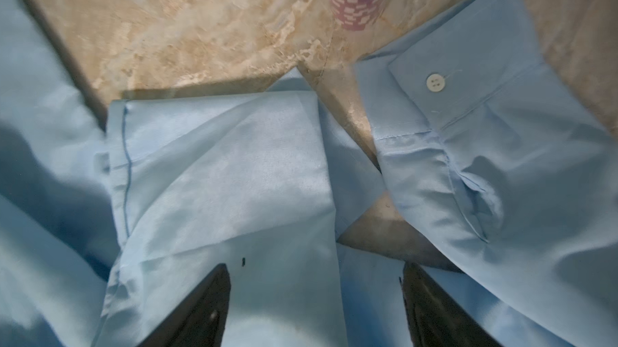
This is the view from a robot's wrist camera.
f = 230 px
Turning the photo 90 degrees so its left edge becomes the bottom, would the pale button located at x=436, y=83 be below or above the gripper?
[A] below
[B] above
[B]
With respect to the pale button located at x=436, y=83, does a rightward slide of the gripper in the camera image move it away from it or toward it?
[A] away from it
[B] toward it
[B]
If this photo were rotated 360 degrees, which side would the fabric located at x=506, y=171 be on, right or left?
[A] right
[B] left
[A]
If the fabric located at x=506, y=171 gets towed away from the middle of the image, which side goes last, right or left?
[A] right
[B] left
[B]
